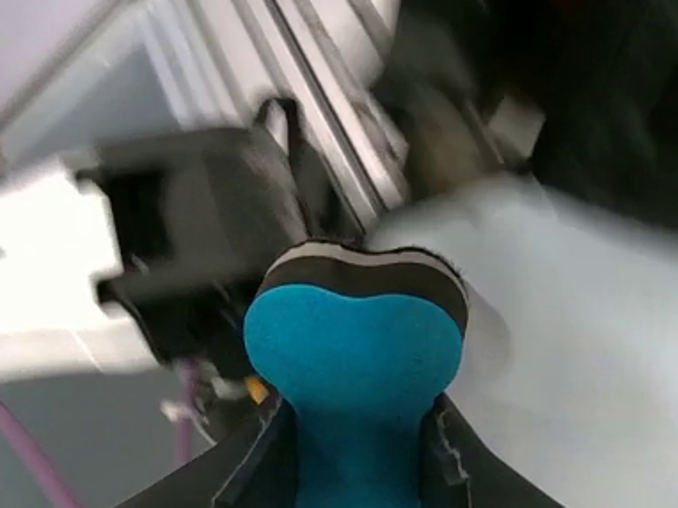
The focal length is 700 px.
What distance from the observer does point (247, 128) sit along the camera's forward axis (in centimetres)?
26.8

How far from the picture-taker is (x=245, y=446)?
4.23 inches

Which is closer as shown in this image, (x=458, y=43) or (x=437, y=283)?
(x=458, y=43)

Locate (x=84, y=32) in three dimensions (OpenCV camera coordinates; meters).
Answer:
(-0.191, -0.165, 0.557)

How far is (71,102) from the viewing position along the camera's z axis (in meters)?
0.547

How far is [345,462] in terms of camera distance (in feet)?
0.422

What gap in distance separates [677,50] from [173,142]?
19.6 cm

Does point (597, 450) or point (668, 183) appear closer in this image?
point (668, 183)

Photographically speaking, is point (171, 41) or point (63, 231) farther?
point (171, 41)

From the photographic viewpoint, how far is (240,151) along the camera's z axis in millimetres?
256

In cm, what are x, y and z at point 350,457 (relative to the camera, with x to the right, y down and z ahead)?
(0.2, 3.8, 12.8)

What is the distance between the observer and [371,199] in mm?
368

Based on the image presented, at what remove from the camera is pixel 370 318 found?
0.387 ft

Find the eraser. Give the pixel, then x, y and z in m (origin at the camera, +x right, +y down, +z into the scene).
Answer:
(357, 375), at (0.003, 0.022, 0.122)

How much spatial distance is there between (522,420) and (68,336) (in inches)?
7.30

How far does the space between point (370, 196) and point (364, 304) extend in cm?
25.5

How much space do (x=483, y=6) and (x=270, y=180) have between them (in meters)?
0.190

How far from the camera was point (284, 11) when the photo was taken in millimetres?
443
